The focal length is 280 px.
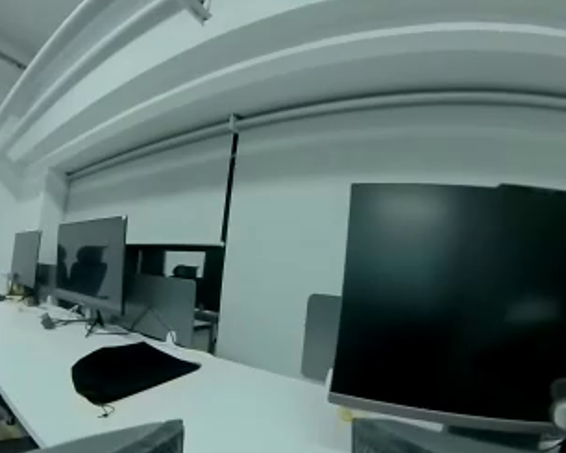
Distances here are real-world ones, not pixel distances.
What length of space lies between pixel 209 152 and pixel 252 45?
0.54 meters

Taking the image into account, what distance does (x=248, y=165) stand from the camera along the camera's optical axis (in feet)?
4.18

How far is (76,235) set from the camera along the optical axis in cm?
109.6

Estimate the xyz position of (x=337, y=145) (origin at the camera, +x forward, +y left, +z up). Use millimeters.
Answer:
(1116, -216, 327)

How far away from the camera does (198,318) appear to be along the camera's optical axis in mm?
1174

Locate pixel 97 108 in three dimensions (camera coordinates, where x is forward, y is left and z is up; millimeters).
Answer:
(1545, 1142, 792)

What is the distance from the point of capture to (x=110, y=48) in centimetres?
111.0

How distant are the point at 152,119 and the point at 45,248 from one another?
5.148 ft

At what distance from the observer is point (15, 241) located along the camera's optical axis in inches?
65.22

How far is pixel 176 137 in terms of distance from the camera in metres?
1.49

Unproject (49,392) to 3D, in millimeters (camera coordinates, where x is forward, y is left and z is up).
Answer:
(415, 506, -335)

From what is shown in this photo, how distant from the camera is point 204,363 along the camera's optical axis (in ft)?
2.53

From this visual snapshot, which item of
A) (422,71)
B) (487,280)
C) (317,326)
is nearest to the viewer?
(487,280)

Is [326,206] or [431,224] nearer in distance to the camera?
[431,224]

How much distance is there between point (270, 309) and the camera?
1066 millimetres

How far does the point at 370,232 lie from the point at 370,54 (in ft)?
2.64

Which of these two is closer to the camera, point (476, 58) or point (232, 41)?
point (476, 58)

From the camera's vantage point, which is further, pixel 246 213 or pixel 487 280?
pixel 246 213

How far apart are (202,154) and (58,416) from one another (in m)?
1.29

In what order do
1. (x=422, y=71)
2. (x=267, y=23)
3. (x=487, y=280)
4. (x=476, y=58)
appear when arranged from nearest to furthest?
(x=487, y=280) < (x=476, y=58) < (x=422, y=71) < (x=267, y=23)

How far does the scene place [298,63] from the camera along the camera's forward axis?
1.01 m

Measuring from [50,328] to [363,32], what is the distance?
5.555 feet

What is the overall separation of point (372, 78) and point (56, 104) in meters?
2.21
